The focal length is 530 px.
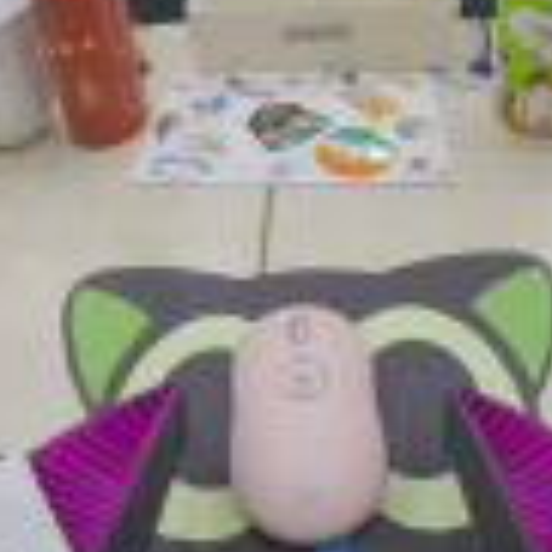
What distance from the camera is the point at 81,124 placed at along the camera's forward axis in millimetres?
346

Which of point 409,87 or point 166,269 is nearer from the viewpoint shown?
point 166,269

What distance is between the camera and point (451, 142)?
33.8 cm

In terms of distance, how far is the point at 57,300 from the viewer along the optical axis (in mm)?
276

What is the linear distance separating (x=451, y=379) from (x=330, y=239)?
0.104 meters

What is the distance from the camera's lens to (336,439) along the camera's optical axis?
17.9 cm

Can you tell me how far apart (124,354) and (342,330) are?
106mm

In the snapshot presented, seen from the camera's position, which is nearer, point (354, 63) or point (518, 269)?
point (518, 269)

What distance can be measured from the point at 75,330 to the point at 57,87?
0.176m

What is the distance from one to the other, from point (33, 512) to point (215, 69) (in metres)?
0.390

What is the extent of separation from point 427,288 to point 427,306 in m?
0.011

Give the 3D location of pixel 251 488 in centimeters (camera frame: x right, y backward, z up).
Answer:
(-0.9, -17.5, -7.4)

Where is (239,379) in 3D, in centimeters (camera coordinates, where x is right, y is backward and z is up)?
(-1.5, -21.1, -4.2)

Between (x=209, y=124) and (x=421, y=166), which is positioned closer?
(x=421, y=166)

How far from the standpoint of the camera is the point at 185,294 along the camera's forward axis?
27.0 cm

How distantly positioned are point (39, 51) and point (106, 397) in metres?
0.265

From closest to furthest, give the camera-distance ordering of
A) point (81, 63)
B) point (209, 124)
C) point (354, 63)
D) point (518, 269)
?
point (518, 269)
point (81, 63)
point (209, 124)
point (354, 63)

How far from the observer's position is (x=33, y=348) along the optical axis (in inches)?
10.05

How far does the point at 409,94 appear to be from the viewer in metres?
0.379

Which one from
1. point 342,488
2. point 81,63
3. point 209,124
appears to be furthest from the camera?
point 209,124

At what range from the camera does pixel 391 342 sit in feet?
0.795

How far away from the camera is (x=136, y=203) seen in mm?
322

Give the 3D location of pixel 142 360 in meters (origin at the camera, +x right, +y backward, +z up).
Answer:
(-0.063, -0.245, -0.041)
